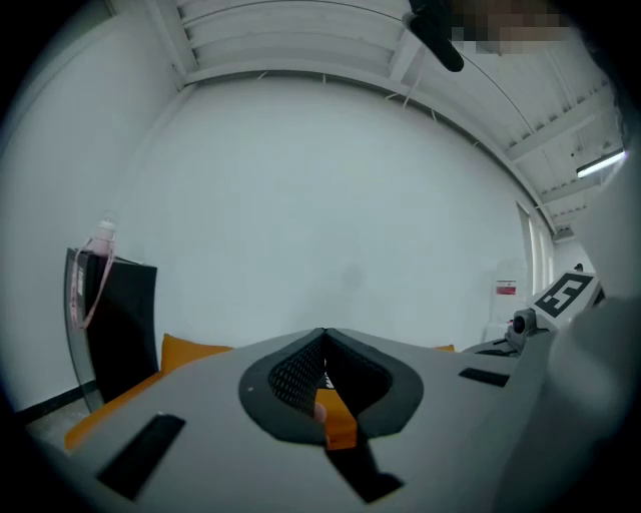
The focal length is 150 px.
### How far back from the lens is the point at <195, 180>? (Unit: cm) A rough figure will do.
approx. 65 centimeters

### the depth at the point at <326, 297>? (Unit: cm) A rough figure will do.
approx. 66 centimeters

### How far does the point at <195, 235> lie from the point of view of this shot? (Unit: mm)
approx. 612 millimeters

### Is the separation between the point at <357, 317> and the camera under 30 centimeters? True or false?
false

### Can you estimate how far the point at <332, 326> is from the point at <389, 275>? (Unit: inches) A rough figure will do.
approx. 15 inches

